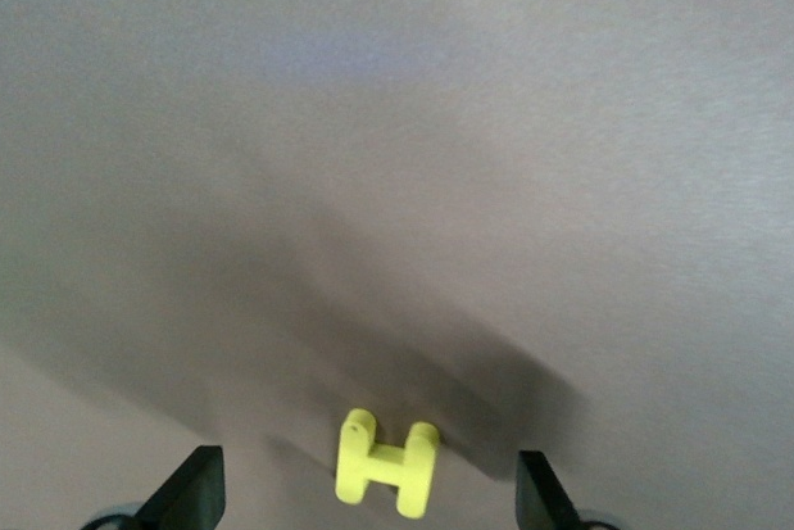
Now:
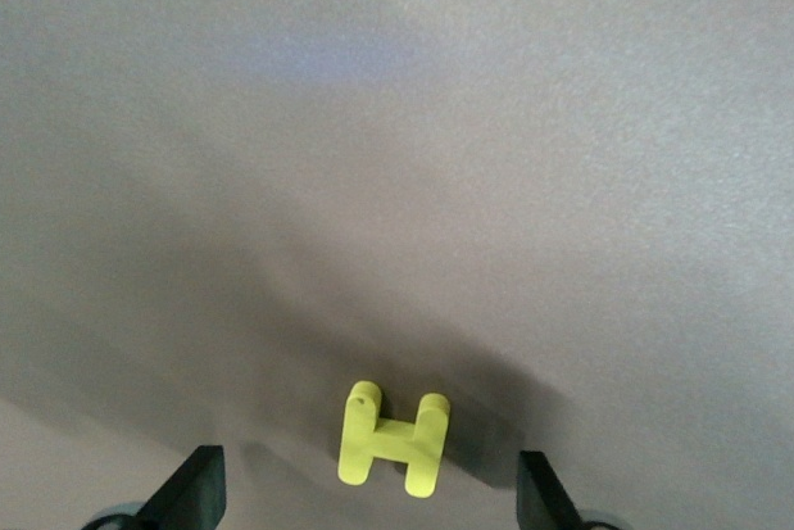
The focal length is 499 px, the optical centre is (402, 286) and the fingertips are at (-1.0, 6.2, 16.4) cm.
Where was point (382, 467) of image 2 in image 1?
[376, 488]
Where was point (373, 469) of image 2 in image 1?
[368, 490]
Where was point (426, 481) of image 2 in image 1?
[417, 503]
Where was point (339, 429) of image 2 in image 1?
[337, 451]
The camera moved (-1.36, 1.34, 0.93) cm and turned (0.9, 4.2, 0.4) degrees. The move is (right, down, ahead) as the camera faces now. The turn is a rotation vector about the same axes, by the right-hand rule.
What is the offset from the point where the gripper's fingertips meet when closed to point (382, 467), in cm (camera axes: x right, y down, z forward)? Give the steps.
Match in image 1: (376, 488)
Lens distortion: small
Without the rotation = (376, 488) rotated by (-0.9, -4.2, -0.4) degrees = (340, 499)
Parallax in x = 340 − 382 = -42 px
Pixels from centre = 340 − 402 = -62 px
Depth = (focal length × move right − pixels from centre × move ahead) ÷ parallax = (499 × (-1.36) − (-62) × 0.93) ÷ (-42) = (-678.64 − (-57.66)) ÷ (-42) = -620.98 ÷ (-42) = 14.8 cm
Right of the camera = (x − centre x) × depth ÷ focal length = (382 − 402) × 14.8 ÷ 499 = -0.6 cm
Down from the camera = (y − centre y) × depth ÷ focal length = (467 − 286) × 14.8 ÷ 499 = 5.4 cm
From the fingertips = (right, down, depth) − fingertips = (-0.6, 5.4, 14.8) − (-1.0, 6.2, 16.4) = (0.4, -0.8, -1.6) cm
Would the fingertips close on that exact spot? yes
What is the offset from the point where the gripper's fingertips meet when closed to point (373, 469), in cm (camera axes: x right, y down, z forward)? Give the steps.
Match in image 1: (368, 490)
Lens distortion: small
Without the rotation = (368, 490) rotated by (-0.9, -4.2, -0.4) degrees = (332, 501)
Parallax in x = 332 − 373 = -41 px
Pixels from centre = 332 − 402 = -70 px
Depth = (focal length × move right − pixels from centre × move ahead) ÷ parallax = (499 × (-1.36) − (-70) × 0.93) ÷ (-41) = (-678.64 − (-65.1)) ÷ (-41) = -613.54 ÷ (-41) = 15.0 cm
Right of the camera = (x − centre x) × depth ÷ focal length = (373 − 402) × 15.0 ÷ 499 = -0.9 cm
Down from the camera = (y − centre y) × depth ÷ focal length = (469 − 286) × 15.0 ÷ 499 = 5.5 cm
From the fingertips = (right, down, depth) − fingertips = (-0.9, 5.5, 15.0) − (-1.0, 6.2, 16.4) = (0.1, -0.7, -1.4) cm
Would the fingertips close on that exact spot? yes
